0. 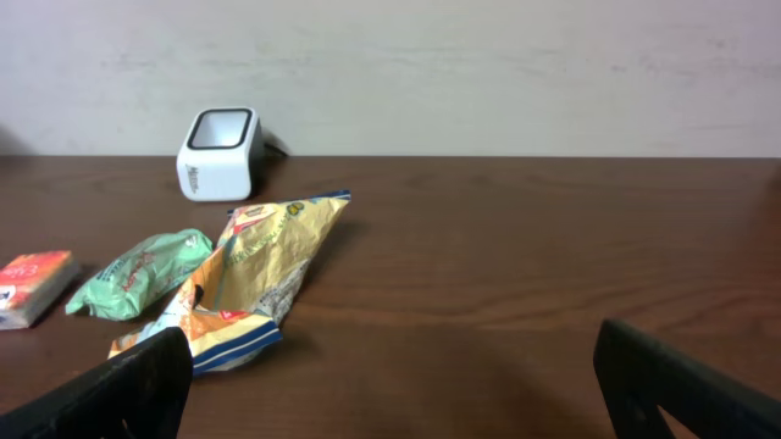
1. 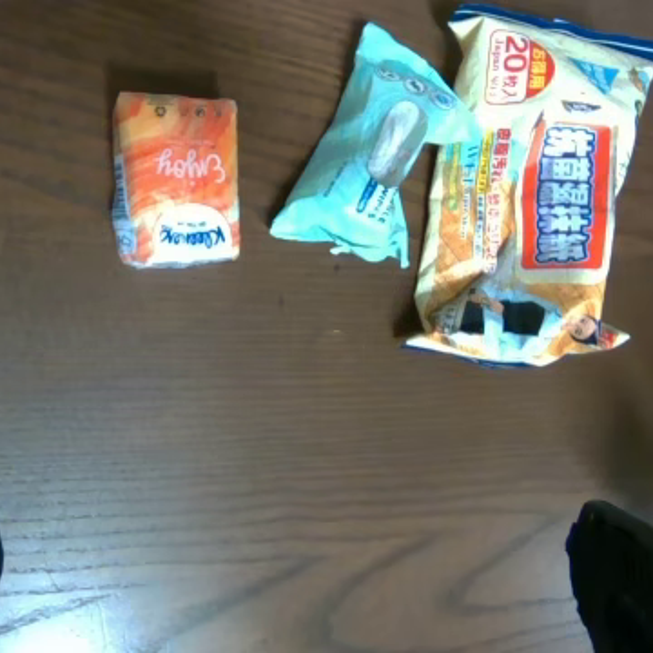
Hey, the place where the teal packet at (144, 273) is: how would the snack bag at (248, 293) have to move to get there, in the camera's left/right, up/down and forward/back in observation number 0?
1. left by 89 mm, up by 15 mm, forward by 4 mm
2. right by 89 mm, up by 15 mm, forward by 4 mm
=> 1
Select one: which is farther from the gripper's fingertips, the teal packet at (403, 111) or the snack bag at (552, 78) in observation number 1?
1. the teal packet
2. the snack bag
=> 2
